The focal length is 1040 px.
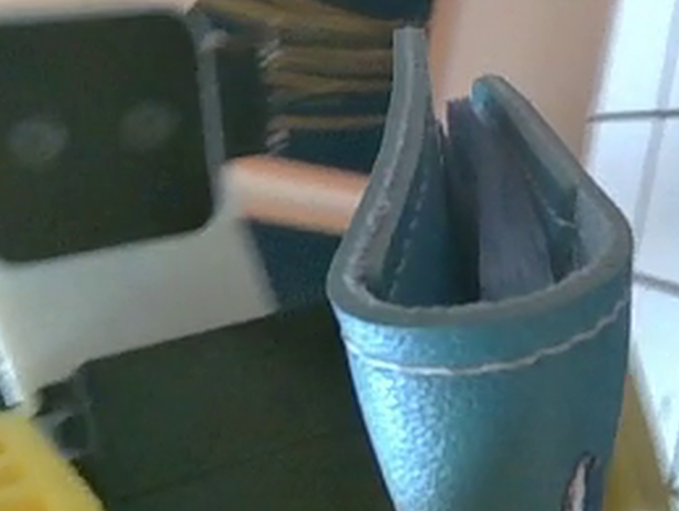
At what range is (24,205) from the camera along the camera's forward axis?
0.616 feet

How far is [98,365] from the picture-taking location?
189mm

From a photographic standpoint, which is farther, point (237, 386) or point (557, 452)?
point (237, 386)

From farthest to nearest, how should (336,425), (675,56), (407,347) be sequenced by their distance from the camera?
(675,56)
(336,425)
(407,347)

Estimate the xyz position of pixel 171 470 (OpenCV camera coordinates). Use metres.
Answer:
(-0.026, 0.034, 0.174)

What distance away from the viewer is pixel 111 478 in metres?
0.173

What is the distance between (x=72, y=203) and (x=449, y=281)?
116 millimetres

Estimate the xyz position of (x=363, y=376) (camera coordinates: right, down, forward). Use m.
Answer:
(0.002, 0.007, 0.065)

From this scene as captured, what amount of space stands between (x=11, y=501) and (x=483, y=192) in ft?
0.242

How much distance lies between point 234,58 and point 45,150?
1.46 inches

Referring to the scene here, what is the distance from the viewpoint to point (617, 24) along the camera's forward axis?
2.284 ft

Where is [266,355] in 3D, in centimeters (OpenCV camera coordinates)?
(-1.2, 1.8, 18.8)

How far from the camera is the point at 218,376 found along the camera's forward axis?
0.609 ft

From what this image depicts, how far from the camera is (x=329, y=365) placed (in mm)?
186

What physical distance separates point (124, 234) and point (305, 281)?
58.0 cm

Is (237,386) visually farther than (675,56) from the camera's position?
No

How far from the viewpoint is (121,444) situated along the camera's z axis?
0.582 ft

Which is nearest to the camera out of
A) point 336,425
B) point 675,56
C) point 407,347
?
point 407,347

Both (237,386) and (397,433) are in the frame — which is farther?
(237,386)

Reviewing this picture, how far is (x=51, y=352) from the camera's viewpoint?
0.193 meters

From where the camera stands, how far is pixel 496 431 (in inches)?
2.38

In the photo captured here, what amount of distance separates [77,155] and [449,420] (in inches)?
5.53
